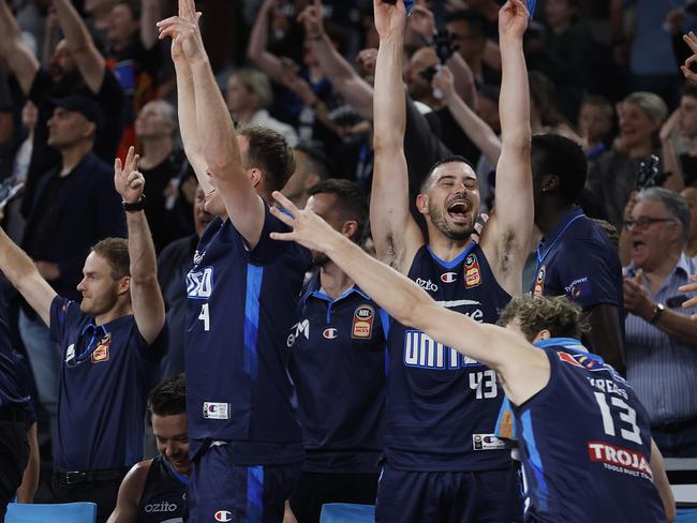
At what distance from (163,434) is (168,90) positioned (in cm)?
1166

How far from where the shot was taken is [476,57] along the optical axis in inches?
859

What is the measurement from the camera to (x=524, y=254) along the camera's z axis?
40.3 ft

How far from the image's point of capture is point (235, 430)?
1102cm

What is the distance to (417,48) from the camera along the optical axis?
2097 cm

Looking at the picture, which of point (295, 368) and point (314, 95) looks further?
point (314, 95)

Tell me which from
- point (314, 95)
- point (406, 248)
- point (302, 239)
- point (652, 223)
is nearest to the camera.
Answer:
point (302, 239)

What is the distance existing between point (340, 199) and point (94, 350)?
1.96 metres

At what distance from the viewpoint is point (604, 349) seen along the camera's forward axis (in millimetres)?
12641

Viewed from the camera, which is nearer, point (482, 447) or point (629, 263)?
point (482, 447)

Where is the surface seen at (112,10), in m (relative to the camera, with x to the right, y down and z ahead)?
(-2.43, -2.58, 25.67)

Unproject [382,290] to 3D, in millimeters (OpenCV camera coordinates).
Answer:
(132, 116, 9797)

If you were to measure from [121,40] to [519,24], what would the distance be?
12881 millimetres

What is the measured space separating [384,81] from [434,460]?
2.05m

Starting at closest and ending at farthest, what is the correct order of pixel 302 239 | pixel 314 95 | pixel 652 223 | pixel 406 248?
pixel 302 239 < pixel 406 248 < pixel 652 223 < pixel 314 95

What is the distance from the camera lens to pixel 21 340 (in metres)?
19.0

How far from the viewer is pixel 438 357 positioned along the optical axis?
38.8 ft

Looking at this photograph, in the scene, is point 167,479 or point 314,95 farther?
point 314,95

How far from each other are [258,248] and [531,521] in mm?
2028

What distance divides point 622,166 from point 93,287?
6053 millimetres

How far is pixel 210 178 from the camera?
1186cm

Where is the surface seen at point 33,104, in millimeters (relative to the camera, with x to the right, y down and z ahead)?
(-2634, -1315, 20906)

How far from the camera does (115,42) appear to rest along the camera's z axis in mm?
24891
